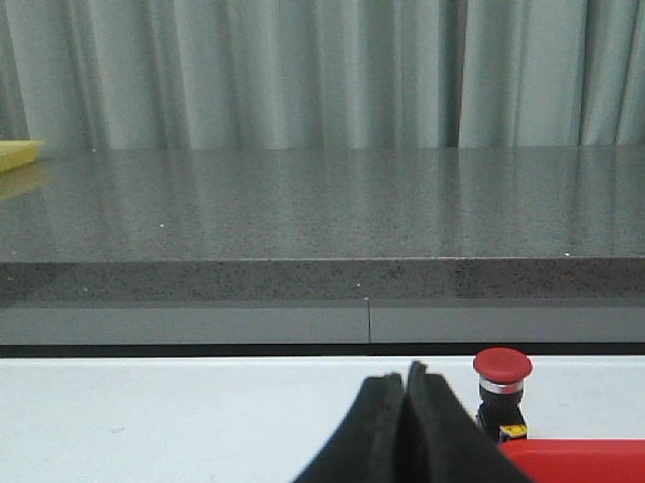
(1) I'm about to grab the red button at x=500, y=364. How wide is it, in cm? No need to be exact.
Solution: Around 4 cm
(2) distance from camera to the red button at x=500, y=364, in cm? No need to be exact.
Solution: Around 40 cm
